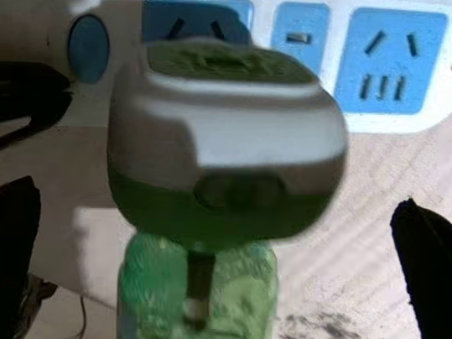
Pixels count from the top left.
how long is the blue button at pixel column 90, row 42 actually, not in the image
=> about 0.8 in
